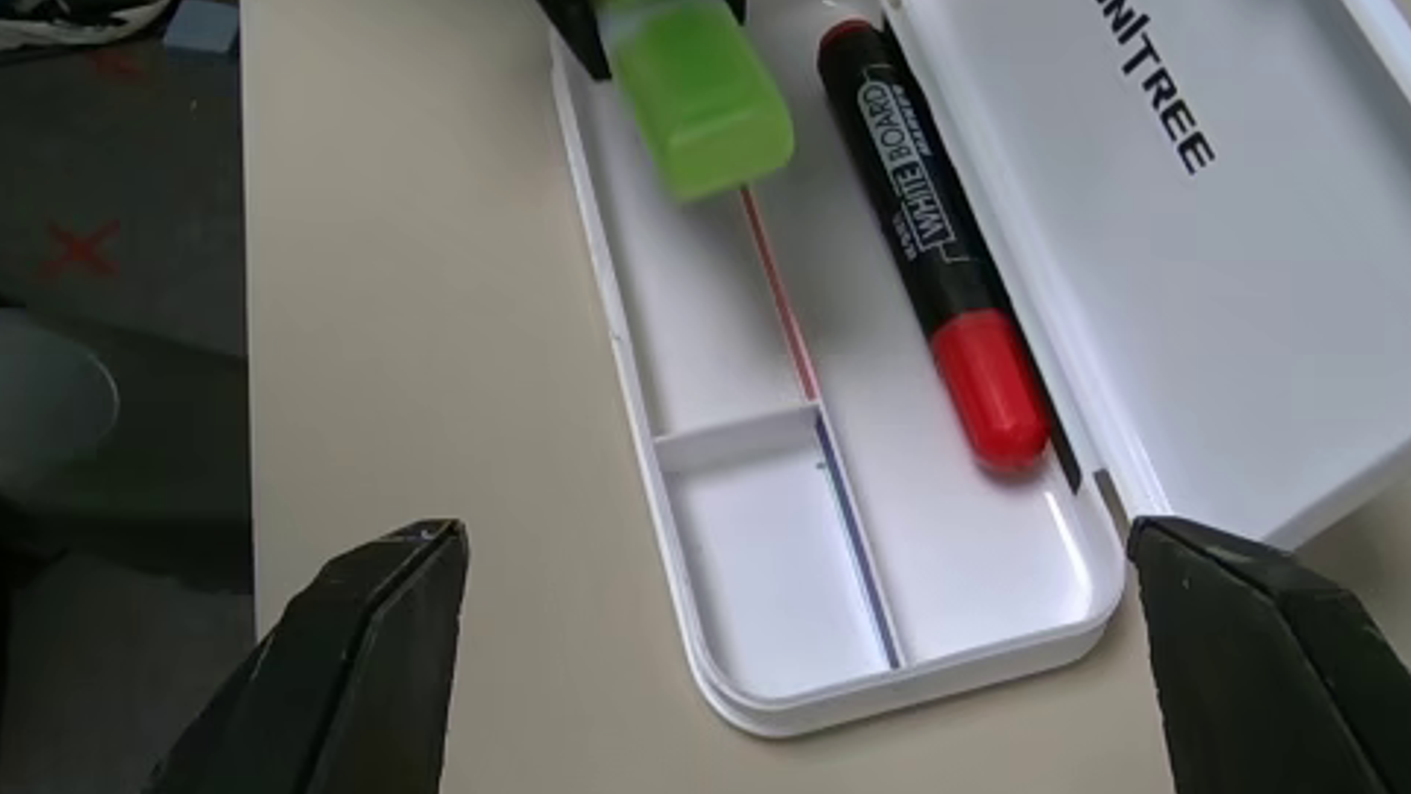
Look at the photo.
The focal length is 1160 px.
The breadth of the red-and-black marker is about 2 centimeters.
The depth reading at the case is 20 centimeters.
